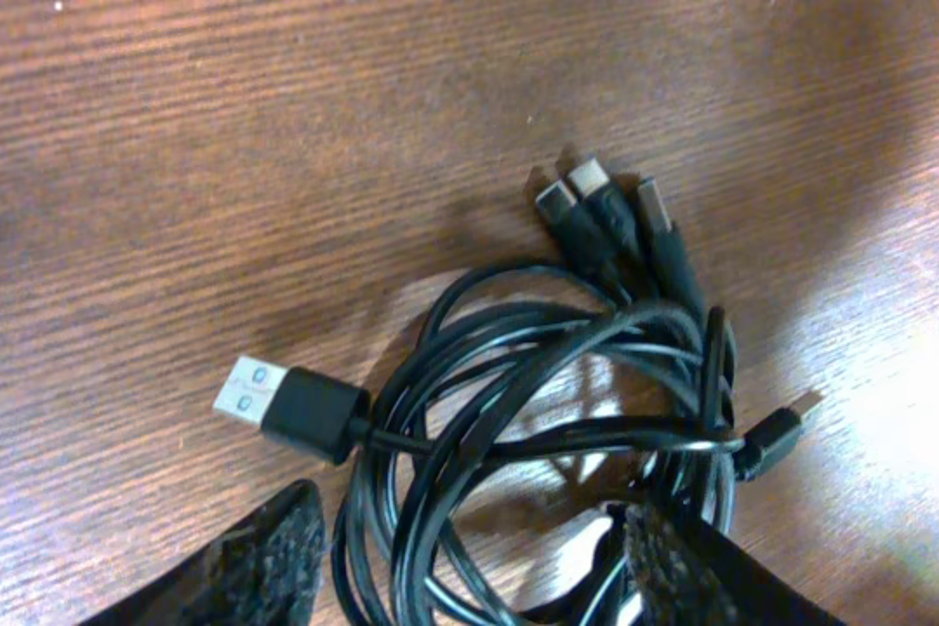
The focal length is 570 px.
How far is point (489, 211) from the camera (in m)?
0.13
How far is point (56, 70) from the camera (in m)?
0.10
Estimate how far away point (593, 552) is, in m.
0.16
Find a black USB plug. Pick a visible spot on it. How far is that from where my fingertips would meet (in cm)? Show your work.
Where the fingertips would meet: at (484, 514), depth ~ 9.5 cm
Black USB plug: at (301, 406), depth ~ 11.2 cm
Forward = object depth - fingertip depth = 11.2 - 9.5 = 1.7 cm
Right of the fingertips ~ -3.7 cm
Down from the fingertips ~ -1.5 cm
Total distance = sqrt(forward**2 + right**2 + down**2) = sqrt(1.7**2 + (-3.7)**2 + (-1.5)**2) = 4.3 cm
